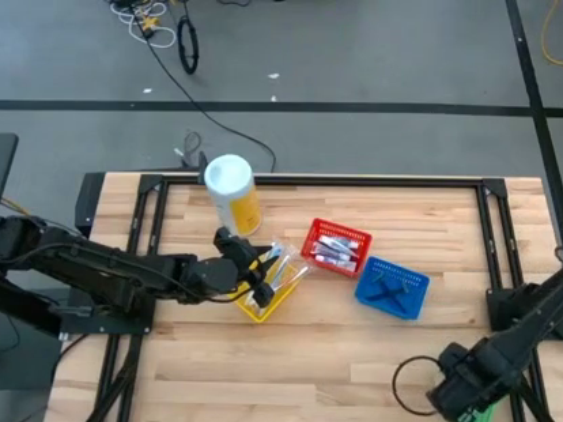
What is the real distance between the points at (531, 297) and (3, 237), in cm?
95.9
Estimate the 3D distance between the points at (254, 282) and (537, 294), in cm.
56.0
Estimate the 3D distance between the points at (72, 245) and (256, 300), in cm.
33.5
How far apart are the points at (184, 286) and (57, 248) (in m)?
0.205
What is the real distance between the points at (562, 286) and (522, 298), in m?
0.276
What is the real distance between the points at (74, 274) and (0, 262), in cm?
14.1
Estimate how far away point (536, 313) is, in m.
0.628
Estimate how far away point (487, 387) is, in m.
0.657
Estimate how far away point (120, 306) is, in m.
0.897
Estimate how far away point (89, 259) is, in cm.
70.6
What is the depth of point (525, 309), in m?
0.890
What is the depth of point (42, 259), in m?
0.696
